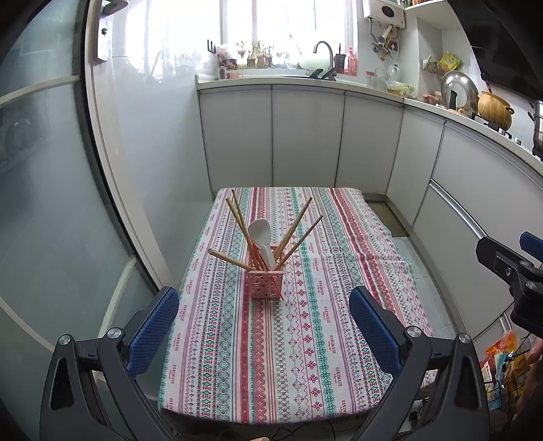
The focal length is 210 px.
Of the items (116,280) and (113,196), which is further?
(116,280)

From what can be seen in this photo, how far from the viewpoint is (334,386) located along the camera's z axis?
290 millimetres

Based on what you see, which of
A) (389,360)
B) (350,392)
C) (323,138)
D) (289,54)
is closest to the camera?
(389,360)

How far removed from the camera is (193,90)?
86.5 cm

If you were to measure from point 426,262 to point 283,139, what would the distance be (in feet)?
3.531

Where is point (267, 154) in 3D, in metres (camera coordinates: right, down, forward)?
(0.014, -0.442, 1.179)

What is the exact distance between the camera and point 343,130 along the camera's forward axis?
1.061 meters

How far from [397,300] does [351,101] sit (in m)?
1.050

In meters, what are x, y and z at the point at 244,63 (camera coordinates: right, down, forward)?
(-0.166, -1.306, 1.260)

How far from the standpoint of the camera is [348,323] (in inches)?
15.59

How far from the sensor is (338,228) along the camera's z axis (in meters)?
0.652

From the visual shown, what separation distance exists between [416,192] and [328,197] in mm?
631

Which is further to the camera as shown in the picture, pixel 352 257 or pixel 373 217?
pixel 373 217

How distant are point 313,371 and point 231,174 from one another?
1.169 metres

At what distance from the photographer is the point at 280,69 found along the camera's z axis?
1.275 m

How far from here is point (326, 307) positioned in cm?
43.2

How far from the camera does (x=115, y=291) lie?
12.09 inches

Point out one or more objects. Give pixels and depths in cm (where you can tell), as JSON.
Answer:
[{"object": "glass door", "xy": [44, 204]}, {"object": "white spoon", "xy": [260, 234], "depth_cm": 41.6}, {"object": "pink perforated utensil holder", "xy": [266, 284], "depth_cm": 41.8}, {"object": "striped tablecloth", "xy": [305, 326], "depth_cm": 39.9}]
